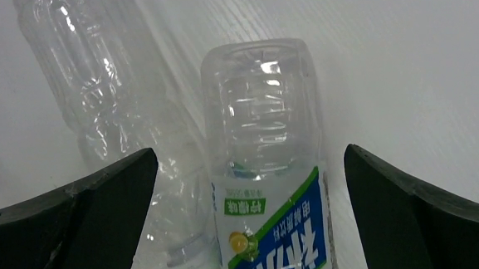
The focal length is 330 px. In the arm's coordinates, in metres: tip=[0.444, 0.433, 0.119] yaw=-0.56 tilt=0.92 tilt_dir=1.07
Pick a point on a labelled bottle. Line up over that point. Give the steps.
Labelled bottle: at (268, 239)
Going straight down, the gripper lands at: (254, 149)
Error right in the image ≈ 0.006 m
Error up in the image ≈ -0.046 m
Image right, in the arm's axes = (cos(yaw), sin(yaw)) = (cos(-0.56), sin(-0.56)) = (0.847, -0.531)
Image up, in the arm's axes = (-sin(yaw), cos(yaw)) = (0.531, 0.847)
Move = error right * image right + error up * image up = 0.006 * (0.847, -0.531) + (-0.046) * (0.531, 0.847) = (-0.019, -0.042) m
Goal = tip + move = (0.444, 0.433) + (-0.019, -0.042) = (0.425, 0.391) m
Distance to move = sqrt((-0.019)^2 + (-0.042)^2) = 0.046 m
Already lined up (within 0.02 m)? 0.046 >= 0.02, so no
